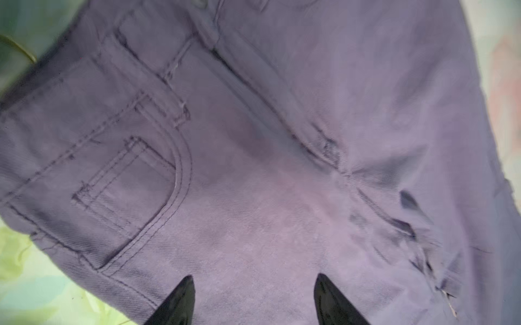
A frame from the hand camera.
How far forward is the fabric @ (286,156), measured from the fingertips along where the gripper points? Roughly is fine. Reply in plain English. The gripper's remaining advance to be level with the fabric @ (286,156) is 4 inches.
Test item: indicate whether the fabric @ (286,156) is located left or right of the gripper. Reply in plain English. The side of the gripper that the fabric @ (286,156) is on is the right.
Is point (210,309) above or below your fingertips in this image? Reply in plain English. Point (210,309) appears below the fingertips in the image.
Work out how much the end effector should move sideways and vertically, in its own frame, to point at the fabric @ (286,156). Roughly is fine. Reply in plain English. To line the gripper up with the fabric @ (286,156) in its own frame, it should move 1 inch right and 1 inch up.
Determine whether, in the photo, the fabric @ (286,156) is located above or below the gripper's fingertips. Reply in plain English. In the photo, the fabric @ (286,156) is above the gripper's fingertips.
